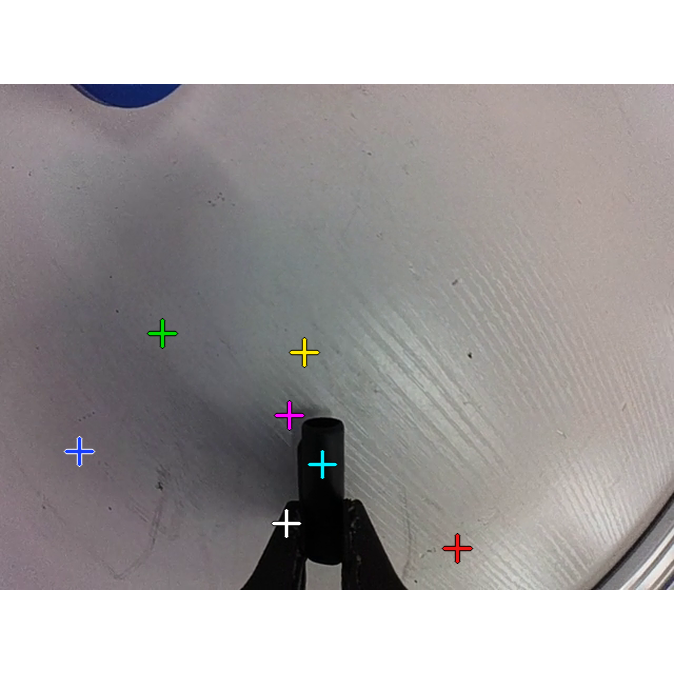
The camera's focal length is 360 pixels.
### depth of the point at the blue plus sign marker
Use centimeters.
Approximately 9.2 cm

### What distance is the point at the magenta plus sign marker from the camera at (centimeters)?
Approximately 9.6 cm

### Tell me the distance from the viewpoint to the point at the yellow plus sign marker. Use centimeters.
Approximately 9.6 cm

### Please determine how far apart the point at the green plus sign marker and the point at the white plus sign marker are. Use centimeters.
Approximately 6.0 cm

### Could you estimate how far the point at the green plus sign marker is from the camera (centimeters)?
Approximately 9.2 cm

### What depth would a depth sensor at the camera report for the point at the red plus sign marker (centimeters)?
Approximately 10.6 cm

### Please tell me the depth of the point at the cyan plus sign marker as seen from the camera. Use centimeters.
Approximately 8.8 cm

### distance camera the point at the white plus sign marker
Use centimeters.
Approximately 7.8 cm

